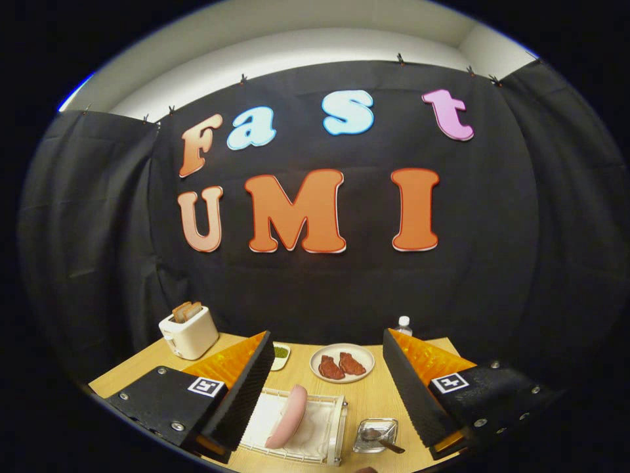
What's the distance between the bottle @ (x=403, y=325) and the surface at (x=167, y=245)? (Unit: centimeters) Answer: 105.6 cm.
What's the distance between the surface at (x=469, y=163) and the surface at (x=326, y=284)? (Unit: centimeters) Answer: 69.5 cm.
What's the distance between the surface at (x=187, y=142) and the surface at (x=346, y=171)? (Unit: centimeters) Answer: 77.6 cm.
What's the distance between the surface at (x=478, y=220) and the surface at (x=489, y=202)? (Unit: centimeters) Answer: 9.0 cm.
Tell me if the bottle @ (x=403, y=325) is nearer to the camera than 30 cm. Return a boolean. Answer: False
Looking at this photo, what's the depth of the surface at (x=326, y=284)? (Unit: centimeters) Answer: 70.4 cm.
